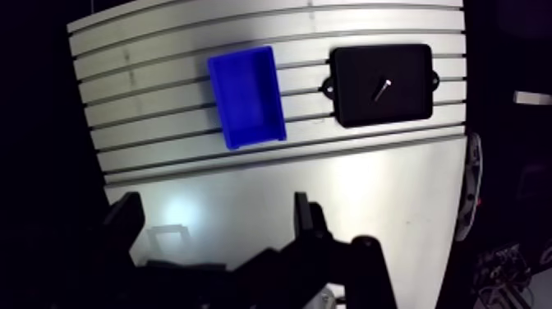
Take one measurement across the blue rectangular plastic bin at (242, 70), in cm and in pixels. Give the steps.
Physical size ~ 16.5 cm
Edge pixels: (239, 51), (256, 142)
Size in pixels = sqrt((256 - 239)**2 + (142 - 51)**2) = 93 px
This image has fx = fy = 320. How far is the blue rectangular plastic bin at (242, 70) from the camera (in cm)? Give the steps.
Depth = focal length * physical size / size in pixels = 320 * 16.5 / 93 = 56.8 cm
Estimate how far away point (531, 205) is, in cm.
186.9
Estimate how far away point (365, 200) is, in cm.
64.3
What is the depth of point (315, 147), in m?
0.607
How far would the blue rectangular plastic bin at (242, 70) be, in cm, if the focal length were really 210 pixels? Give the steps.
Depth = focal length * physical size / size in pixels = 210 * 16.5 / 93 = 37.3 cm
